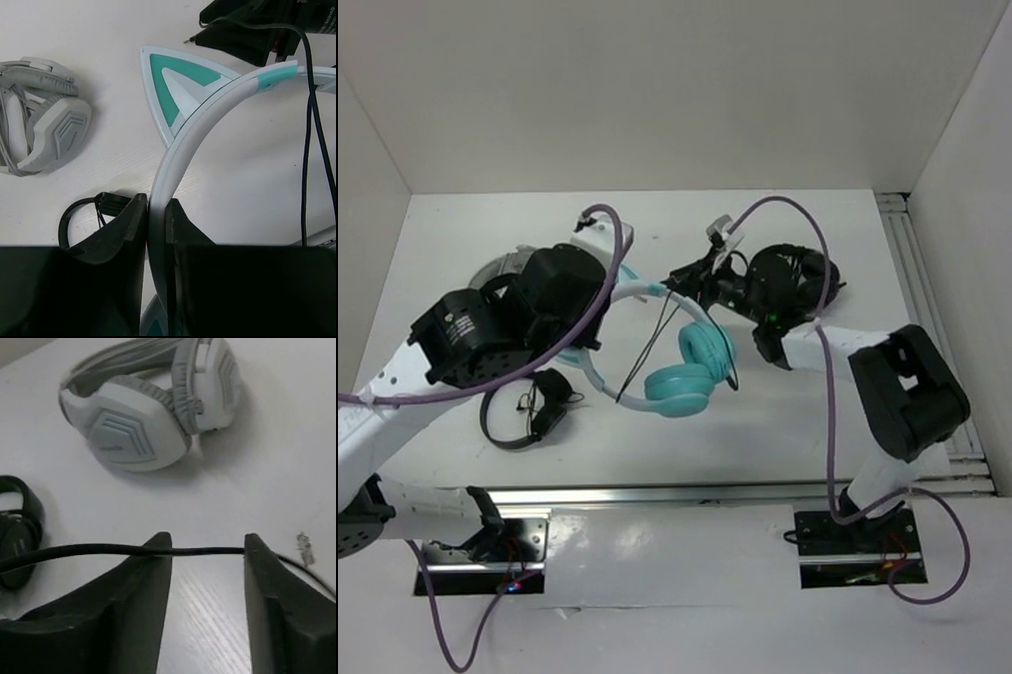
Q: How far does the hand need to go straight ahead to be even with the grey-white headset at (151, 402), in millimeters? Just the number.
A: 208
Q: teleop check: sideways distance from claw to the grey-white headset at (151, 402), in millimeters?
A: left by 59
